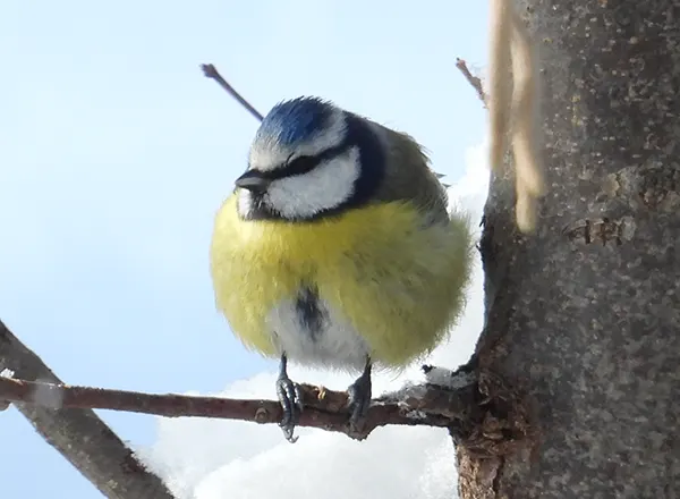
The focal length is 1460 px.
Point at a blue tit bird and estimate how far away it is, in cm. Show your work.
Location: (339, 250)
Endpoints: (315, 100), (359, 423)
Apparent size = √((359 - 315)² + (423 - 100)²) = 326 px
Real size ≈ 7.3 cm
Depth = focal length × real size / apparent size = 1460 × 7.3 / 326 = 32.7 cm
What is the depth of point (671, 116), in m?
0.27
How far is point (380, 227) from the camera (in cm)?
32.2
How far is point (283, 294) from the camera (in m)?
0.32
